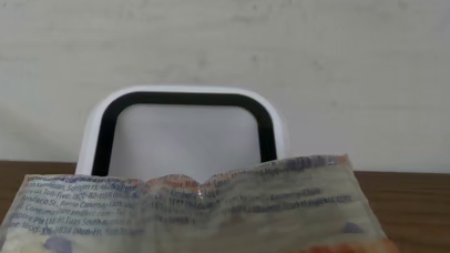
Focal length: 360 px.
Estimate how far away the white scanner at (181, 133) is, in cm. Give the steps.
Real size ≈ 8.3 cm
Edge pixels: (83, 133), (285, 133)
Size in pixels = 285 − 83 = 202 px
Distance = focal length × real size / size in pixels = 360 × 8.3 / 202 = 14.8 cm
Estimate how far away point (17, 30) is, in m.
0.193
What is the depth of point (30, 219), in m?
0.071
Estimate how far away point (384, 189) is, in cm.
23.8
